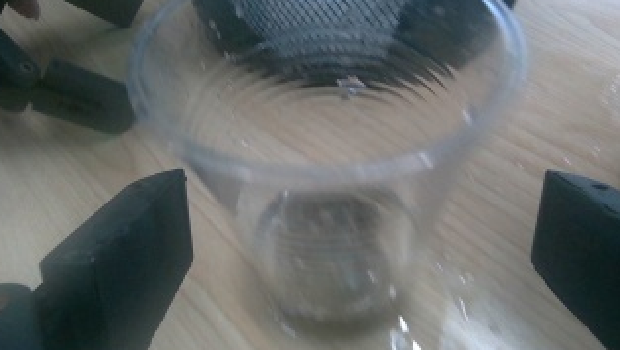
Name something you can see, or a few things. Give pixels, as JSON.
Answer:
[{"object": "clear plastic cup", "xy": [331, 175]}]

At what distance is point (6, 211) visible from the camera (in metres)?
0.183

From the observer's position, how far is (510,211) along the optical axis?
158 millimetres

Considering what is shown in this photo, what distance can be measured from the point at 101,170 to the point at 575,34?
251mm

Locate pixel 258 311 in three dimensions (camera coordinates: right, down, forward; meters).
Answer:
(-0.017, 0.046, 0.145)

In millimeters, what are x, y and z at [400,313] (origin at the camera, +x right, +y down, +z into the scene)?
(30, 45, 140)

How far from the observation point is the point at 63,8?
0.285 metres

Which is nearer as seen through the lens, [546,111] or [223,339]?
[223,339]

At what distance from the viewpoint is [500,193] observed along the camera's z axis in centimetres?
16.4

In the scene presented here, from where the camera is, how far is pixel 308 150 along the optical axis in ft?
0.591

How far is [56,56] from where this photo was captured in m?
0.252

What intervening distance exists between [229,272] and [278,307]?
0.076ft

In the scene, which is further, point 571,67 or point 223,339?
point 571,67

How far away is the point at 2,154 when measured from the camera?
0.205 m

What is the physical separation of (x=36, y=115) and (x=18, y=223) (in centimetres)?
6.7

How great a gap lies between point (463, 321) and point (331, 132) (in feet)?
0.295

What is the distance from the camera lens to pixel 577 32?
0.743ft
